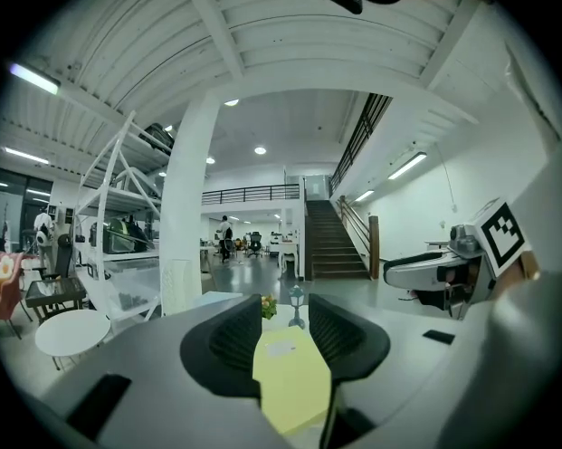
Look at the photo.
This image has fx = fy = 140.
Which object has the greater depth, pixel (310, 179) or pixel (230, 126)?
Pixel (310, 179)
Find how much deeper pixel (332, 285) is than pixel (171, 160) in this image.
137 cm
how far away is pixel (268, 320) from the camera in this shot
57 cm
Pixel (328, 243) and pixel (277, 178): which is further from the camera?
Pixel (277, 178)
